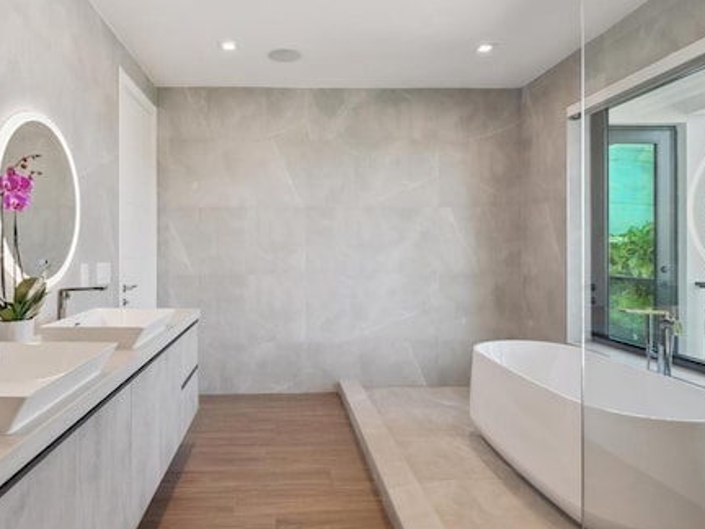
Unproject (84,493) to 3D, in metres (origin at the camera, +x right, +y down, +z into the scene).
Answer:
(-0.72, 0.61, 1.24)

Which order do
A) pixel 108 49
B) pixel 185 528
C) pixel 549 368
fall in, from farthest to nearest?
pixel 549 368, pixel 108 49, pixel 185 528

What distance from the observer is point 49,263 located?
2.10 meters

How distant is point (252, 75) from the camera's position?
3776mm

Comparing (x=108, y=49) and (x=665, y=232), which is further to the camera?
(x=108, y=49)

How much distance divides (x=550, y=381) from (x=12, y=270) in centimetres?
320

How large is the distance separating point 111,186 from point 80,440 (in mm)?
2087

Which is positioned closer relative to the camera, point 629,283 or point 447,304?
point 629,283

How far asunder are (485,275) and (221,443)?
103 inches

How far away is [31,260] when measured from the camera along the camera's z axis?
194cm

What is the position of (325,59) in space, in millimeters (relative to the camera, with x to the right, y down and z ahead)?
(-209, -1496, 3530)

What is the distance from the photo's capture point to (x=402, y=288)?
14.1ft

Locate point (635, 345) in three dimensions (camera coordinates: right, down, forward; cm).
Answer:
(91, 26, 172)

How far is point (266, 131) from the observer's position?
4.05 meters

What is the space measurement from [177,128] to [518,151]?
9.64 ft

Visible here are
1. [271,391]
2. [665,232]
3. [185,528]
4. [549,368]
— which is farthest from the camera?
[271,391]

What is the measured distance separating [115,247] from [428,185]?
2.60 metres

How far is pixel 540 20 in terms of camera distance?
3123 mm

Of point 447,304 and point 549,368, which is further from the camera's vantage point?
point 447,304

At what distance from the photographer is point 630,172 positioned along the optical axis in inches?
67.7

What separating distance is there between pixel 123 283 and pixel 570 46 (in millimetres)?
3469

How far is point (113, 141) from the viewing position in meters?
2.92

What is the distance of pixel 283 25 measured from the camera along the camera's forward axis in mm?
2961
